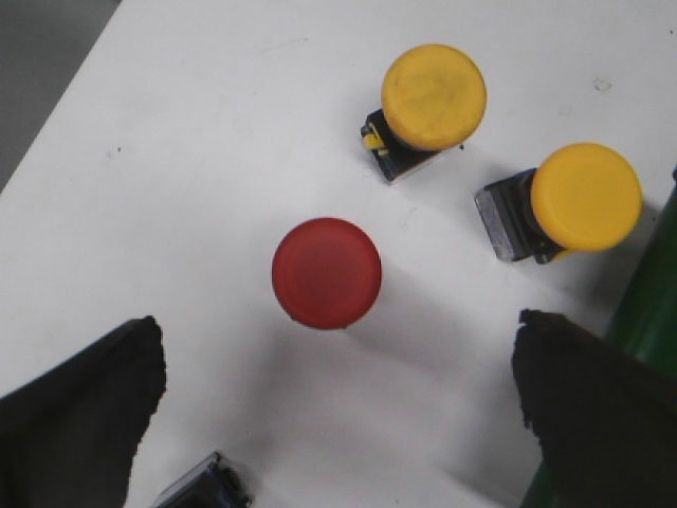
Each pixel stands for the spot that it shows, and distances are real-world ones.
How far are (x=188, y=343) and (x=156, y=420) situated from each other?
3.8 cm

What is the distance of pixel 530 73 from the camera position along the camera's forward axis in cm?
26.5

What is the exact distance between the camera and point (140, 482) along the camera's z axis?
9.41 inches

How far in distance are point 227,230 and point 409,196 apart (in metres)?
0.091

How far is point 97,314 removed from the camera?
24.6 centimetres

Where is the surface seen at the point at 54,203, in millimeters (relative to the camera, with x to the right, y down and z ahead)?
(-137, -13, 251)

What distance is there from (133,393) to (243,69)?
0.200 meters

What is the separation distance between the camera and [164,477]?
240mm

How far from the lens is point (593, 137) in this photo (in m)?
0.262

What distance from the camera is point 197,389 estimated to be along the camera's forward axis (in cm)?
24.4

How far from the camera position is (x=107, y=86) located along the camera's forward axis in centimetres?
25.8

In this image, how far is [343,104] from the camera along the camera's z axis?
10.27 inches

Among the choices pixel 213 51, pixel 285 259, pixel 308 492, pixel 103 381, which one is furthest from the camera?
pixel 213 51

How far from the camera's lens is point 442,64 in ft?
0.615

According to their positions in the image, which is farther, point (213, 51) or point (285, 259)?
point (213, 51)

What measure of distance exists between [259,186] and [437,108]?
4.10 inches

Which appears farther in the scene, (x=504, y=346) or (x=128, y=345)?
(x=504, y=346)

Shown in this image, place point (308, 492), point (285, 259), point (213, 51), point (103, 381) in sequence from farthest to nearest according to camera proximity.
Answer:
point (213, 51)
point (308, 492)
point (285, 259)
point (103, 381)

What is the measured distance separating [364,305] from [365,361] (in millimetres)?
80

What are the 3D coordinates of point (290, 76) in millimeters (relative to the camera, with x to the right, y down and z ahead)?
(-25, -77, 262)

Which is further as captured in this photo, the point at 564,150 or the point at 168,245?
the point at 168,245

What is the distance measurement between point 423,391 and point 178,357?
117 mm

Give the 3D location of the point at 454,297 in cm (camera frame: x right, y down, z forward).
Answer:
(5.6, 3.3, 25.2)
